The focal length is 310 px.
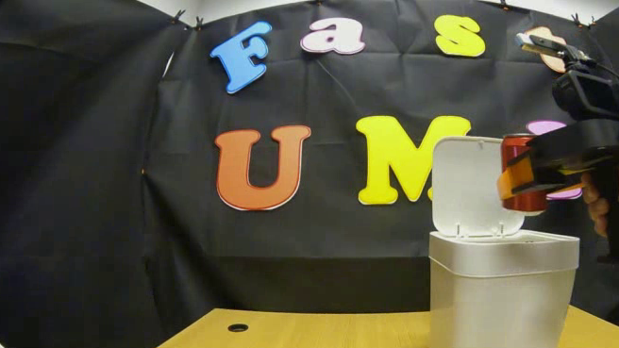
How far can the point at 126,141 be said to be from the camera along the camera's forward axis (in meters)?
0.839

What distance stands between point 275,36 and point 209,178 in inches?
25.62

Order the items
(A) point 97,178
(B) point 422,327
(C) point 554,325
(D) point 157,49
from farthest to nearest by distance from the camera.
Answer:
(D) point 157,49, (A) point 97,178, (B) point 422,327, (C) point 554,325

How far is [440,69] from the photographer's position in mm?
916

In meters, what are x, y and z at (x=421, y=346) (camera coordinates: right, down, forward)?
(0.220, 0.385, 0.477)

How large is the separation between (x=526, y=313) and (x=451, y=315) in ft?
0.318

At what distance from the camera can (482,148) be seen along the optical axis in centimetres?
45.8

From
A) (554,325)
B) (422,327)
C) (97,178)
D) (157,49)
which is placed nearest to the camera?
(554,325)

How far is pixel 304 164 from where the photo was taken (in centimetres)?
86.9

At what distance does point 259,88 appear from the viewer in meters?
0.970

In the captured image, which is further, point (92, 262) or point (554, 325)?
point (92, 262)

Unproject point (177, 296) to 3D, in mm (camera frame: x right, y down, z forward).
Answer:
(-418, 393, 788)

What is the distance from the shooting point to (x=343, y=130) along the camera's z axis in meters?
0.890

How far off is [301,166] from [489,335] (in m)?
0.693

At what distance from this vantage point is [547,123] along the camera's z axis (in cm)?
78.4

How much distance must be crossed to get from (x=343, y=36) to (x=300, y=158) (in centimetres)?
55.8

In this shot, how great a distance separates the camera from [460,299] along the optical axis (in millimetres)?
281

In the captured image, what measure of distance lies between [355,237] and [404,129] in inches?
15.38

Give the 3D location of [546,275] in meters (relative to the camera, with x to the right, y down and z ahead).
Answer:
(0.272, 0.117, 0.248)

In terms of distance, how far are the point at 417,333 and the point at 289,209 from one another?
496 mm

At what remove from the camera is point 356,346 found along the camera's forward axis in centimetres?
50.9

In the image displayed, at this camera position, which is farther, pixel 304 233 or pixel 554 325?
pixel 304 233

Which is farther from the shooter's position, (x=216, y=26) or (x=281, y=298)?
(x=216, y=26)
